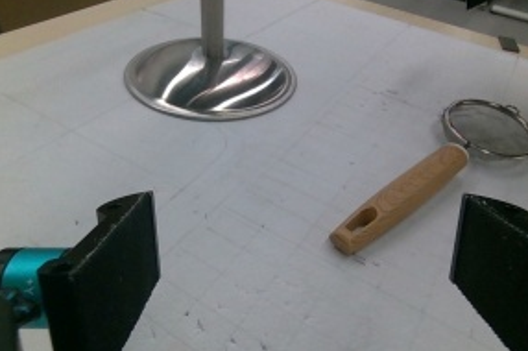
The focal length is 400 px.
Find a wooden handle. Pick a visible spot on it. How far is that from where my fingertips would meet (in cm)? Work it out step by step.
Where the fingertips would meet: pixel (300, 222), depth ≈ 11.4 cm
Wooden handle: pixel (414, 187), depth ≈ 24.2 cm
Forward = object depth - fingertip depth = 24.2 - 11.4 = 12.8 cm
Right of the fingertips ≈ 8.0 cm
Down from the fingertips ≈ -1.3 cm
Total distance = √(forward² + right² + down²) = √(12.8² + 8.0² + (-1.3)²) = 15.2 cm
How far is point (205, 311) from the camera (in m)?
0.190
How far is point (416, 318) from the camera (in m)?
0.198
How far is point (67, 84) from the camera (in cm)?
32.6
